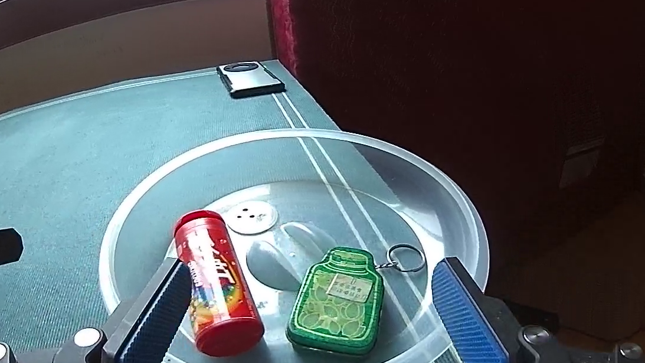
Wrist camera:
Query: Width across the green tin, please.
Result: 42 mm.
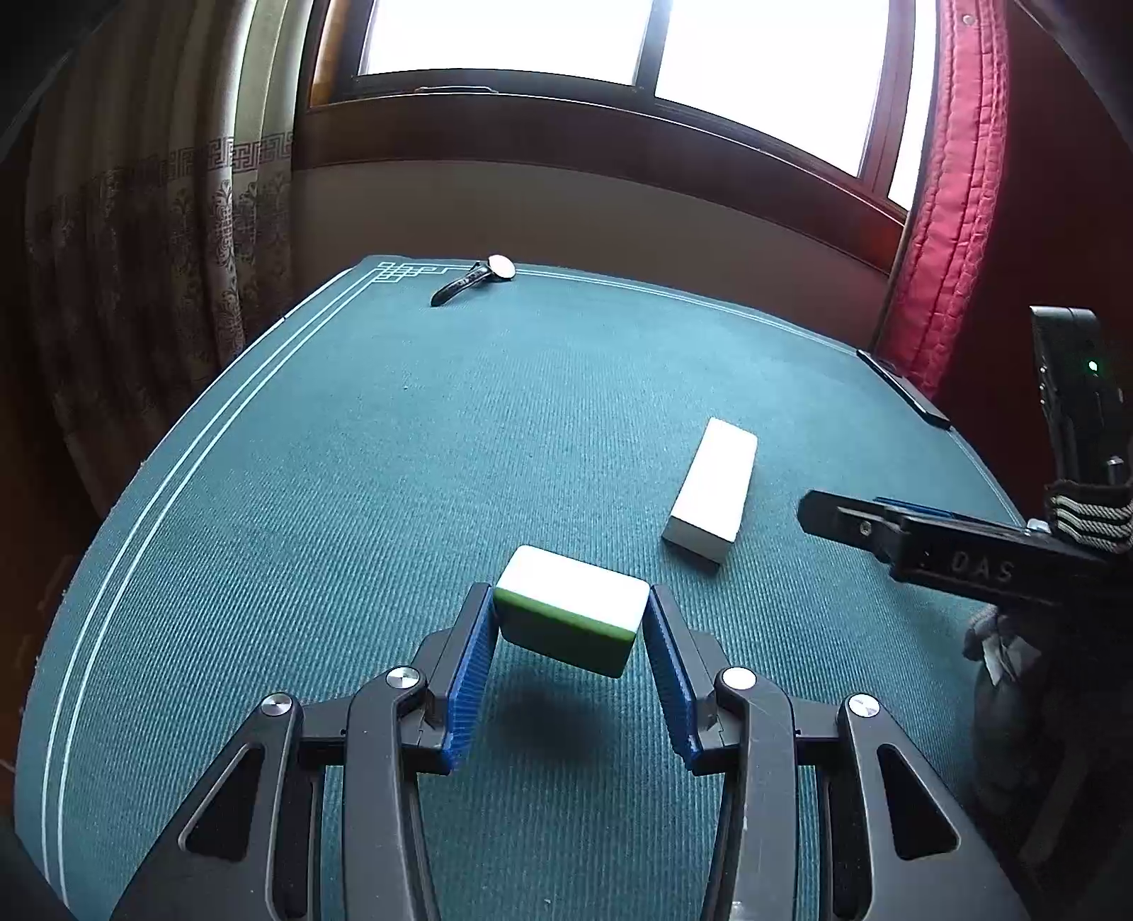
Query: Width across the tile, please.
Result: 38 mm.
